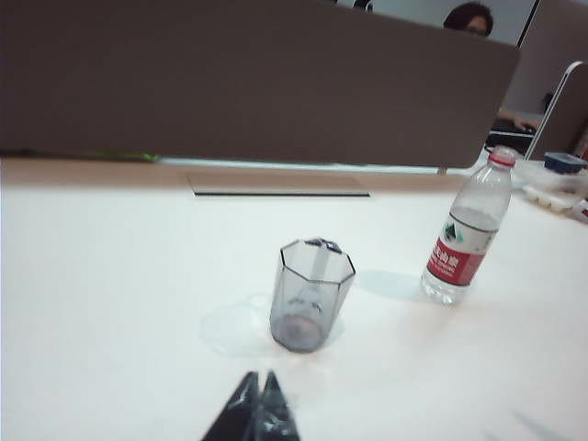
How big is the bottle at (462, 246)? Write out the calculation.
True size ≈ 22.6 cm
Edges: (439, 300), (504, 148)
Size in pixels = √((504 − 439)² + (300 − 148)²) = 165 px
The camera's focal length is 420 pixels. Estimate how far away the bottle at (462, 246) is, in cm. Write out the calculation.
Distance from the camera = focal length × true size / size in pixels = 420 × 22.6 / 165 = 57.5 cm
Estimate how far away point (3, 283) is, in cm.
45.9
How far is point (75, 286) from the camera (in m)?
0.48
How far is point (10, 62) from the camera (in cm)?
64.7
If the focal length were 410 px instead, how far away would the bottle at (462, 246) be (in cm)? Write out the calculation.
Distance from the camera = focal length × true size / size in pixels = 410 × 22.6 / 165 = 56.2 cm
